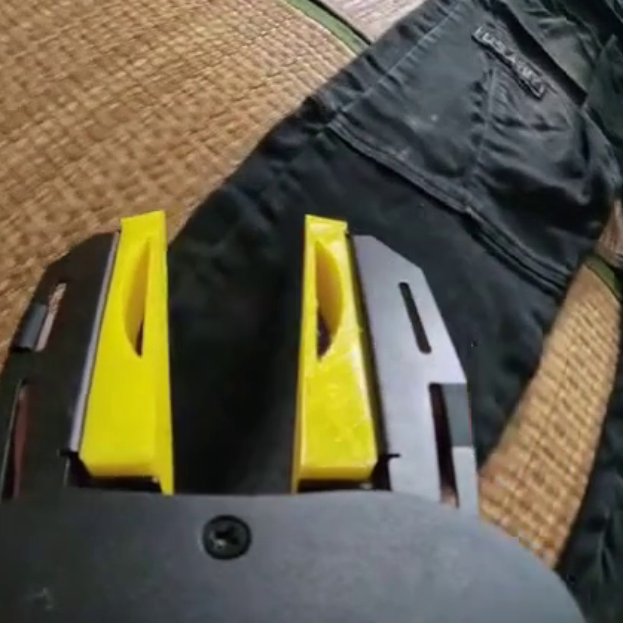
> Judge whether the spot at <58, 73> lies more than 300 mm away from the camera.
No.
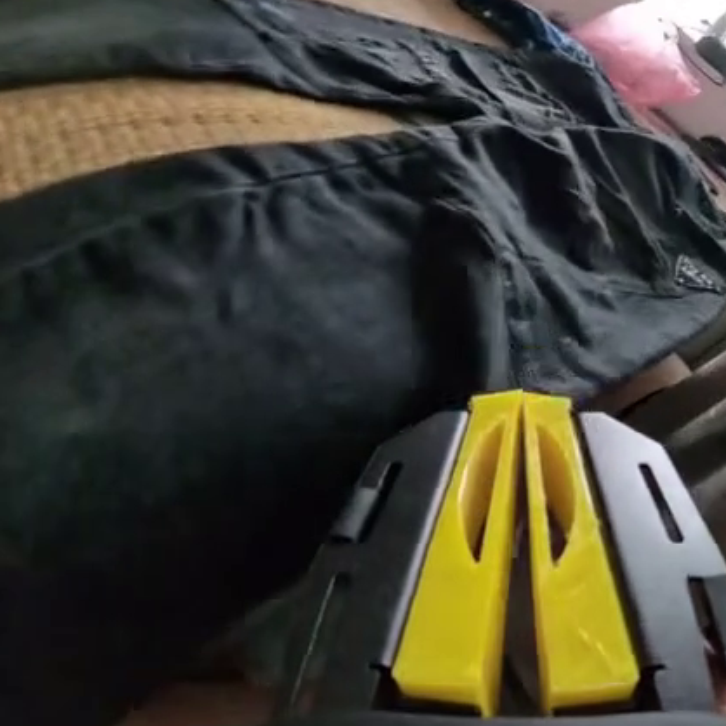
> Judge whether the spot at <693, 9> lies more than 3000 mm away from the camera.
No.
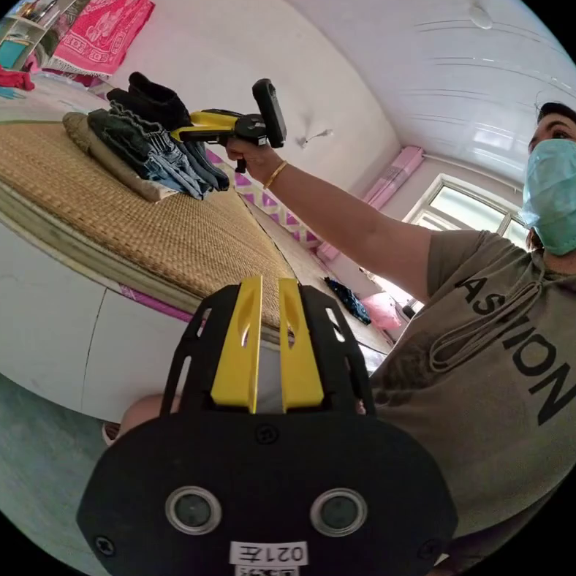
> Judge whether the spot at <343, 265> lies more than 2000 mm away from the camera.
Yes.
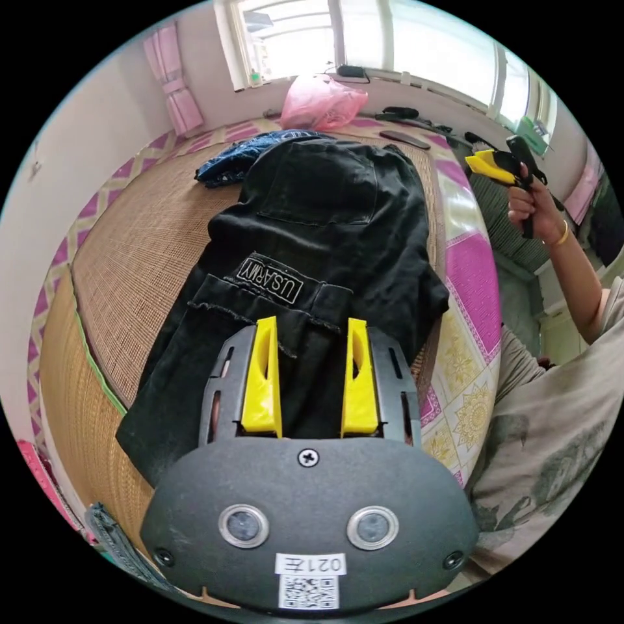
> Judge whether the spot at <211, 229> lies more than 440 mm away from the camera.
No.
